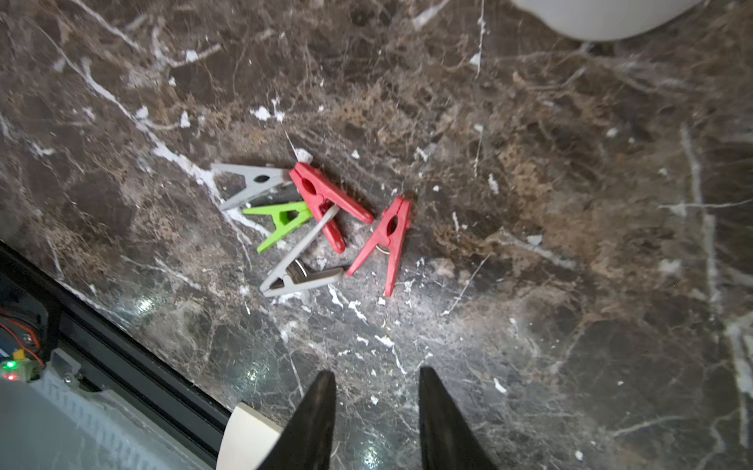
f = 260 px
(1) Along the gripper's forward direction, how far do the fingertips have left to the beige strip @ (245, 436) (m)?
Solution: 0.059 m
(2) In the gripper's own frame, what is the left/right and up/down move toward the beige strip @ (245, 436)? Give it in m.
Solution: left: 0.107 m, down: 0.146 m
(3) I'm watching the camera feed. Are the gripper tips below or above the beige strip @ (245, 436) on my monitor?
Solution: above
